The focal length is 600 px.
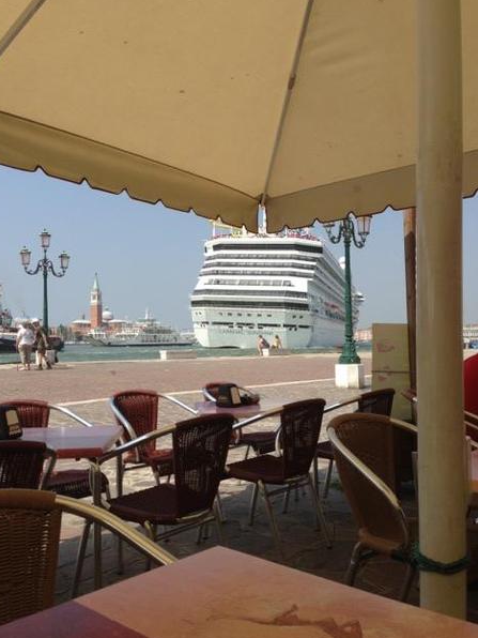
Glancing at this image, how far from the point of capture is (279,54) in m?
2.88

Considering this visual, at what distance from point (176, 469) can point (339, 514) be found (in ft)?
5.77

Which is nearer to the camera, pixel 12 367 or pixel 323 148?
pixel 323 148

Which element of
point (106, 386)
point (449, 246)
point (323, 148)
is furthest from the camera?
point (106, 386)

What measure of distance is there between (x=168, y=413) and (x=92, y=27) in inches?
267

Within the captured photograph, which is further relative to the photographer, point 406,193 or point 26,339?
point 26,339

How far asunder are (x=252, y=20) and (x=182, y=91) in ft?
1.68

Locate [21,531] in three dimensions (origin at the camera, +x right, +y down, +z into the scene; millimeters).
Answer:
(-456, 446, 1263)

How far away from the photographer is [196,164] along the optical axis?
3453mm

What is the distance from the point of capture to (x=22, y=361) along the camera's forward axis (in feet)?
62.2

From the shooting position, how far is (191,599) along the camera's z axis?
98 cm

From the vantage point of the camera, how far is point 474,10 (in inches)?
98.4

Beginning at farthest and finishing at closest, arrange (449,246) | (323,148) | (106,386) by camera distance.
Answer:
(106,386)
(323,148)
(449,246)

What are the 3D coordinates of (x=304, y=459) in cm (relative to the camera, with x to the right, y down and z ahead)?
(36, 78, 334)

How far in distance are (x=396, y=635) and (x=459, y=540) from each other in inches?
26.4

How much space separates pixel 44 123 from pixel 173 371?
1574 cm

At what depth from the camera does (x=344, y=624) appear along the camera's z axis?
0.90 m

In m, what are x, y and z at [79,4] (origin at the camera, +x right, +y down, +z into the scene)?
(-0.63, -1.24, 2.38)

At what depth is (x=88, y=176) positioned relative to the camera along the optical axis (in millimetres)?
2943

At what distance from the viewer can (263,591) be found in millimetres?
1008

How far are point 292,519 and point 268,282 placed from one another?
4356 cm

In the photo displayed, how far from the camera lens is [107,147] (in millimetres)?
3061

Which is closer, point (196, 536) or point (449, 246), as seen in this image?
point (449, 246)
